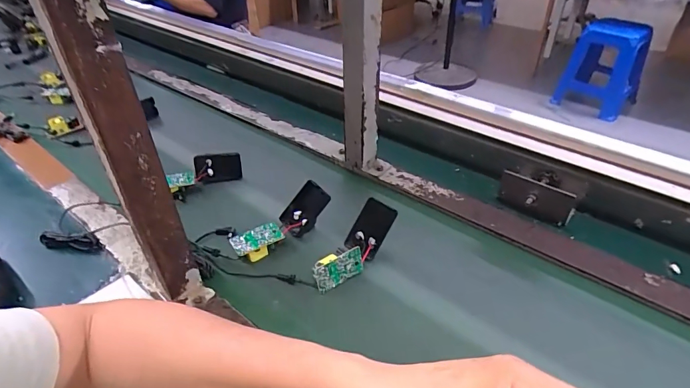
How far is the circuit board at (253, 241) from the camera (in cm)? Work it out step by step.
Edges: (232, 248), (282, 228)
Physical size ~ 7.0 cm
Size in the image = sqrt((282 - 232)**2 + (248 - 228)**2) = 54 px
Focal length ~ 420 px
Distance = focal length * physical size / size in the image = 420 * 7.0 / 54 = 54.4 cm
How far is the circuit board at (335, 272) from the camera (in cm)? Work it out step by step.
Edges: (314, 278), (362, 254)
Physical size ~ 6.4 cm
Size in the image = sqrt((362 - 314)**2 + (278 - 254)**2) = 54 px
Distance = focal length * physical size / size in the image = 420 * 6.4 / 54 = 49.8 cm
